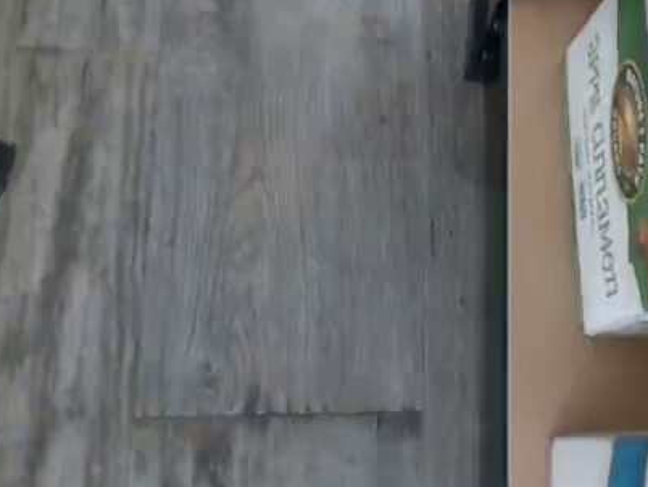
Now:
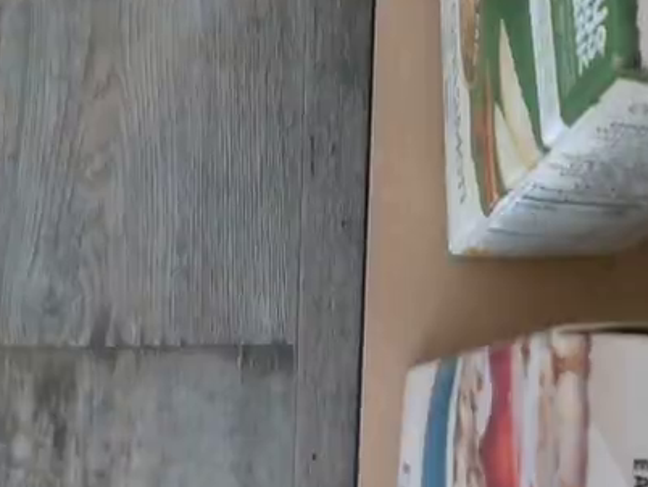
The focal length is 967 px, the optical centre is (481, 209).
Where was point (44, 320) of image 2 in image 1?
[202, 392]
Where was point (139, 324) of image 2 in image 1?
[286, 394]
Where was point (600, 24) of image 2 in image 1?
out of view
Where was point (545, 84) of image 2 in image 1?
out of view
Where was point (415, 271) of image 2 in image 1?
[552, 351]
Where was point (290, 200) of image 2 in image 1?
[414, 280]
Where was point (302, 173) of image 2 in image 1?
[424, 255]
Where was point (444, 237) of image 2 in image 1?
[575, 320]
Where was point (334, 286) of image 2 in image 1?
[455, 357]
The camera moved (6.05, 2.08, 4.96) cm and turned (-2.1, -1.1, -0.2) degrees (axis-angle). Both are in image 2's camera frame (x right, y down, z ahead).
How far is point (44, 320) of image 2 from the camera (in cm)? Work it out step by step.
Same point in image 1: (202, 392)
Lens distortion: small
Corrected for the turn = (202, 392) rotated by (2.1, 1.1, 0.2) degrees = (223, 354)
Parallax in x = 223 - 44 = 179 px
Pixels from centre = 223 - 481 = -258 px
Depth = (focal length * move right - pixels from centre * move ahead) / parallax = (967 * 6.05 - (-258) * 4.96) / 179 = (5850.35 - (-1279.68)) / 179 = 7130.03 / 179 = 39.8 cm
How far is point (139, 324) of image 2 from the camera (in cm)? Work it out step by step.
Same point in image 1: (286, 394)
Lens distortion: small
Corrected for the turn = (286, 394) rotated by (2.1, 1.1, 0.2) degrees = (306, 356)
Parallax in x = 306 - 139 = 167 px
Pixels from centre = 306 - 481 = -175 px
Depth = (focal length * move right - pixels from centre * move ahead) / parallax = (967 * 6.05 - (-175) * 4.96) / 167 = (5850.35 - (-868)) / 167 = 6718.35 / 167 = 40.2 cm
